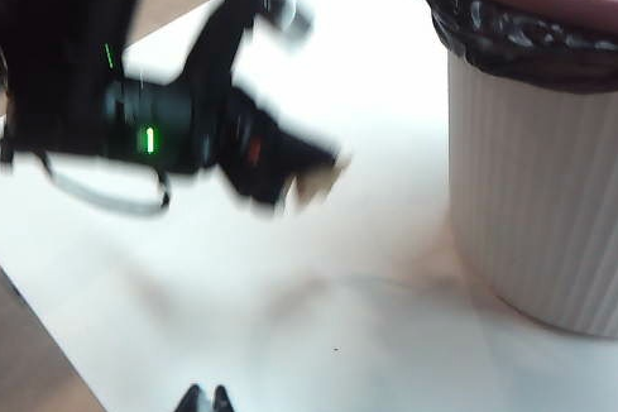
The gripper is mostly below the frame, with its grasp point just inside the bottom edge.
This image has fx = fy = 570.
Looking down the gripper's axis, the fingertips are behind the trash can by sixteen centimetres.
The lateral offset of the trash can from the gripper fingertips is twelve centimetres right.
